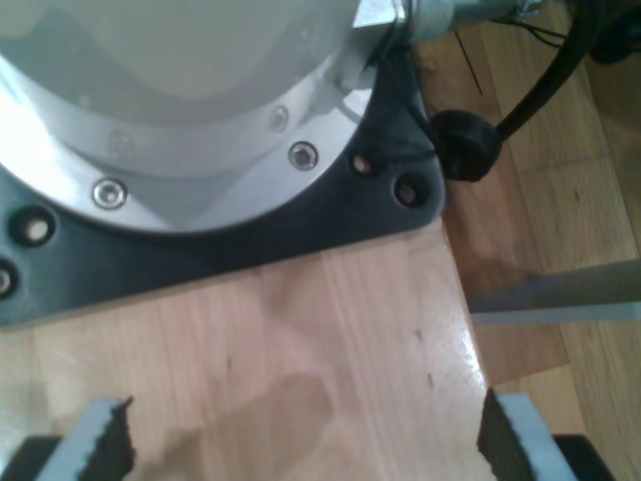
How much distance separates the camera from the point at (261, 394)? 18 centimetres
How much distance separates the camera from the point at (621, 319)? 42 centimetres
How much distance separates the camera from the point at (240, 409)? 18 centimetres
How much distance separates the camera from the point at (28, 297)? 17 centimetres
How much distance separates the camera from the point at (65, 369)? 17 centimetres
How much distance separates the camera from the point at (172, 368)? 18 centimetres
